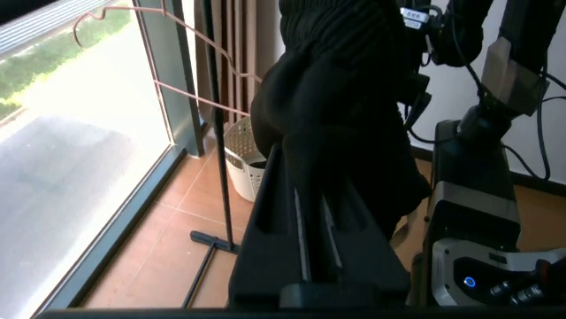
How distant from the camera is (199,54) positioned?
52.36 inches

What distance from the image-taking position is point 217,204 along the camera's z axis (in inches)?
58.18

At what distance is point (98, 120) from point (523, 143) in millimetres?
2000

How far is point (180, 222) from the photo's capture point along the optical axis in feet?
4.561

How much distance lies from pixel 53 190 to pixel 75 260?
34.0cm

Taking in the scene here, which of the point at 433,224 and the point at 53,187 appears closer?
the point at 433,224

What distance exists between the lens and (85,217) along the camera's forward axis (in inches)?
46.81

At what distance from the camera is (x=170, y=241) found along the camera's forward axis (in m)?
1.323

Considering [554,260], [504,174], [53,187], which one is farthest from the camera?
[53,187]

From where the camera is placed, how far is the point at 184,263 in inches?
49.55

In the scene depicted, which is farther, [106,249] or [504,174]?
[106,249]

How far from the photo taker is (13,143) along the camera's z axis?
0.849 metres

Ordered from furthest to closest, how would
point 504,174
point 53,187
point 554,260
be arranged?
point 53,187
point 504,174
point 554,260

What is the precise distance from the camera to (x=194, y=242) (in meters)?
1.327

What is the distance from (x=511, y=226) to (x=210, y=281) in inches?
42.41

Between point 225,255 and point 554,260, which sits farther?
point 225,255

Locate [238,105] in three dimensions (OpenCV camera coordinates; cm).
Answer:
(-23.3, -29.8, 161.3)

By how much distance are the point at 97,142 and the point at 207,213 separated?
0.579 m

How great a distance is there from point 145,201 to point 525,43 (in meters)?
1.466

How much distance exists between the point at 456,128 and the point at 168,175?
1.352 metres

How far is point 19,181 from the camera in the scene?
89.7 cm

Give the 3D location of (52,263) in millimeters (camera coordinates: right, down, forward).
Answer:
(-874, 402, 1093)

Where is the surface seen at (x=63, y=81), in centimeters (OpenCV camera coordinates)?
(-72.2, -25.7, 94.9)
